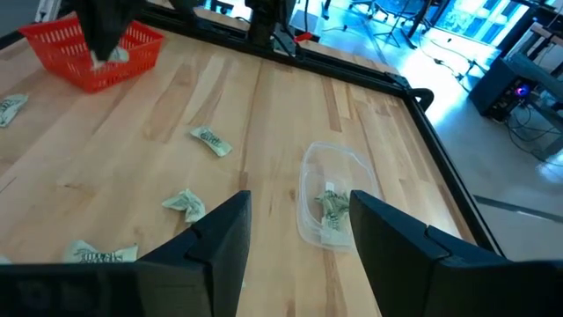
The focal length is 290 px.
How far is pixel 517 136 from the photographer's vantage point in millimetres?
2935

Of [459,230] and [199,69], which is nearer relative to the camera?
[459,230]

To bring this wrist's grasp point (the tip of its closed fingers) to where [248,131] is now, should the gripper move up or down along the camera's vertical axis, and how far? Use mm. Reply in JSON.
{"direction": "up", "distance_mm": 58}

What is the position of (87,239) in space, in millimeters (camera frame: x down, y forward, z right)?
(76, 263, -177)

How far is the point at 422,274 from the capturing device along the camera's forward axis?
63 mm

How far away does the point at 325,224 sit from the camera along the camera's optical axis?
0.338 meters

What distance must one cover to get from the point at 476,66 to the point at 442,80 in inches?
28.43

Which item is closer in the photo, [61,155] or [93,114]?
[61,155]

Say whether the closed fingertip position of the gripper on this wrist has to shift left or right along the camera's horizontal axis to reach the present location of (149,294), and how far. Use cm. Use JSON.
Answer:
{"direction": "left", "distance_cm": 2.8}

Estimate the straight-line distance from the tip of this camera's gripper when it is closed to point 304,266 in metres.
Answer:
0.221

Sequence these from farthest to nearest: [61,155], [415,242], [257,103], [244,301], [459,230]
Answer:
[257,103] → [459,230] → [61,155] → [244,301] → [415,242]

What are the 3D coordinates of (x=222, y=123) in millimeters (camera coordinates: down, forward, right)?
(-51, 432, -86)

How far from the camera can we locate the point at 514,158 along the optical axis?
2.573 m

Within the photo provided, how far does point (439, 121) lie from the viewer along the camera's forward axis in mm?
2658

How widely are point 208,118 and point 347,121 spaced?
0.256m

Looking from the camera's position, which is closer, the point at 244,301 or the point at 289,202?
the point at 244,301

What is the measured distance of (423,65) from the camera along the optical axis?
3.638 meters

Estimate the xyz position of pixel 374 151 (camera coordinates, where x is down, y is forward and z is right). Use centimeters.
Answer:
(-1.0, 49.4, 16.3)

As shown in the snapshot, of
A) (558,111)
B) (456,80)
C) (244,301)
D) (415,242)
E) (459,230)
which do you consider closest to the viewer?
(415,242)

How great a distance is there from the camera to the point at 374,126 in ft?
1.819

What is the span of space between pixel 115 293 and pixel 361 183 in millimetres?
415

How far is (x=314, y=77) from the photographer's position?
2.069ft

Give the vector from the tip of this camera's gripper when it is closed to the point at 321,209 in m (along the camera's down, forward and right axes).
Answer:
(0.047, 0.257, 0.043)

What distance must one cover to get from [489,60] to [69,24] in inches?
188.32

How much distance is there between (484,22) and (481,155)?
2625 millimetres

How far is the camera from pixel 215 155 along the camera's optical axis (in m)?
0.383
